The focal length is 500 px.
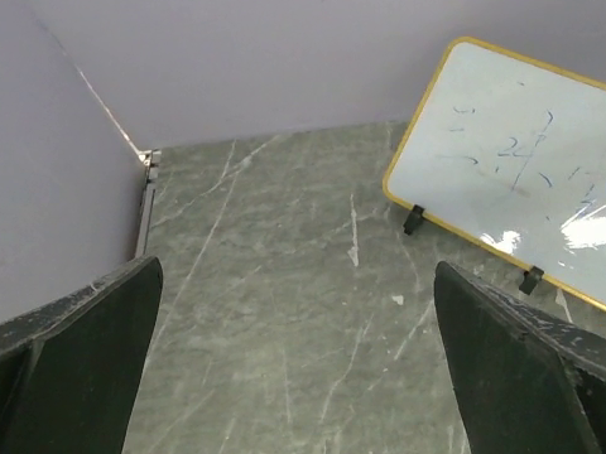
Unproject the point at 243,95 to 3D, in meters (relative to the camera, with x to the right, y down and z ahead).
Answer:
(-0.081, -0.178, 0.661)

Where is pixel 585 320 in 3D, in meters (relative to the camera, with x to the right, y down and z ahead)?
(0.305, 0.101, 0.537)

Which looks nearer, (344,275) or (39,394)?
(39,394)

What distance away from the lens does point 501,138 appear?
1.822 ft

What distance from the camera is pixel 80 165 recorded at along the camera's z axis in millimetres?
587

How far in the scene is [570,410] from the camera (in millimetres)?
75

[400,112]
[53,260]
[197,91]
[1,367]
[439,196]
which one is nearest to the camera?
[1,367]

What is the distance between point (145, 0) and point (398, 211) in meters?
0.387

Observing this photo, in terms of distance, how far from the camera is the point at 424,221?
622 millimetres

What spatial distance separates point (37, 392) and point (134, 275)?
4.8 centimetres

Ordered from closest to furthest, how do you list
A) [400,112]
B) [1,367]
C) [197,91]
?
[1,367], [197,91], [400,112]

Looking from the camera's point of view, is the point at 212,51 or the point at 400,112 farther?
the point at 400,112

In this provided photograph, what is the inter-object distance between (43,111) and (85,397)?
0.513 metres

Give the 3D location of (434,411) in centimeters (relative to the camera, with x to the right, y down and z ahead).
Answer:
(13.6, 19.0, 51.5)

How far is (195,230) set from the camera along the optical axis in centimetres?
66.5

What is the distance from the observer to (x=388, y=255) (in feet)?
1.993

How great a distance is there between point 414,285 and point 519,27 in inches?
13.03

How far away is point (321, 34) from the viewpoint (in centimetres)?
57.6

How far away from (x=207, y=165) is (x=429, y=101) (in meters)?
0.323

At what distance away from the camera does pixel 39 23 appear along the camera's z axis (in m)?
0.531

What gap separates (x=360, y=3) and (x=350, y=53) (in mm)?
72

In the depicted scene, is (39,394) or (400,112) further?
(400,112)

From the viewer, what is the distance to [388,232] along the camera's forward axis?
62.3 centimetres
